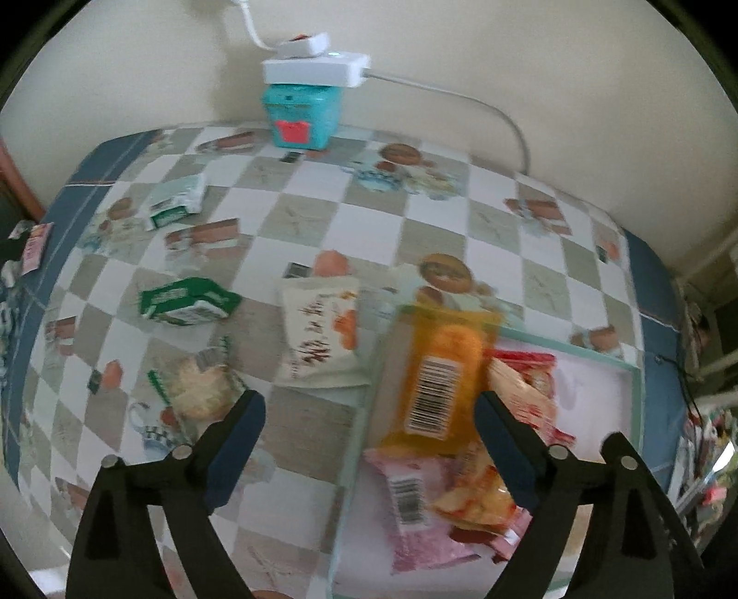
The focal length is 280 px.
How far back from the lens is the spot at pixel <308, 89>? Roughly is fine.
9 inches
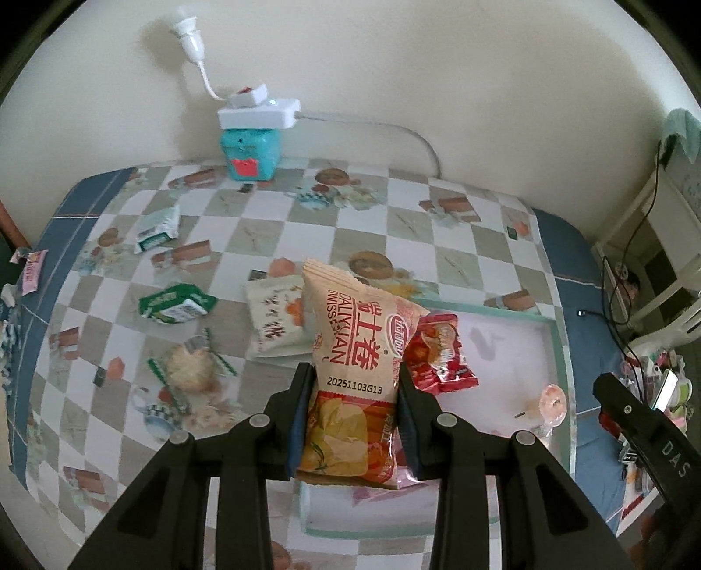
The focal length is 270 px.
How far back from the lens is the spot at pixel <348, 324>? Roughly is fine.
4 inches
